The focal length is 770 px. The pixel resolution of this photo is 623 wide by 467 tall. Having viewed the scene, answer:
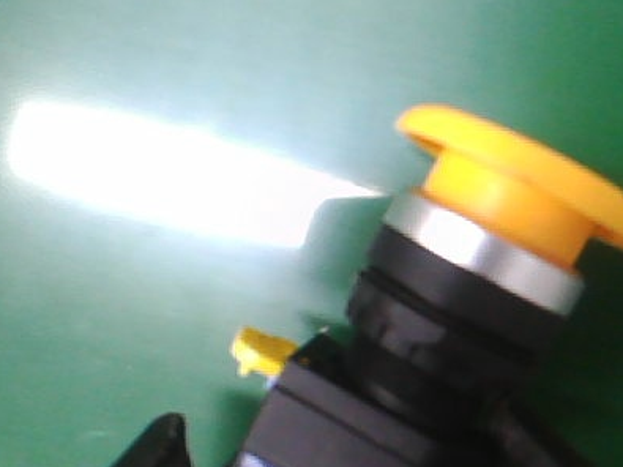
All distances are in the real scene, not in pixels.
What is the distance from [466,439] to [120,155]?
82 mm

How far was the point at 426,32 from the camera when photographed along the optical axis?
0.448 ft

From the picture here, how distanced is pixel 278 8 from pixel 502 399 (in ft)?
0.258

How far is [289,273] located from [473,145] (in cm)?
5.1

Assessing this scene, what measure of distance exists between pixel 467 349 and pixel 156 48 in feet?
0.269

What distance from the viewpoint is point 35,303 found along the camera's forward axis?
0.148 meters

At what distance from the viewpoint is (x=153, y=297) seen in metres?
0.145

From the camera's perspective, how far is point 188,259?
0.471 feet

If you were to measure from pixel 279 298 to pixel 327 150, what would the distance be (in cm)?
2.8

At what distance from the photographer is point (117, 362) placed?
146 mm

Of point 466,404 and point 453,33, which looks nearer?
point 466,404

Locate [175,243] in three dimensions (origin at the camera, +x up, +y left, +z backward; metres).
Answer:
(-0.002, 0.025, -0.144)

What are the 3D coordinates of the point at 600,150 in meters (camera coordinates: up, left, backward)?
(0.014, -0.049, -0.133)

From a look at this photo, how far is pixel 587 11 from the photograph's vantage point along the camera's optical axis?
0.133m

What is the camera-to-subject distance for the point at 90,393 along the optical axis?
147 millimetres

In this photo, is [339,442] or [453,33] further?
[453,33]

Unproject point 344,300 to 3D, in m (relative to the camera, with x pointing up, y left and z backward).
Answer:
(-0.012, -0.006, -0.140)

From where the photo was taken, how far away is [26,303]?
14.8 cm

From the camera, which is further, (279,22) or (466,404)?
(279,22)

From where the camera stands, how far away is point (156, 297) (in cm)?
14.5
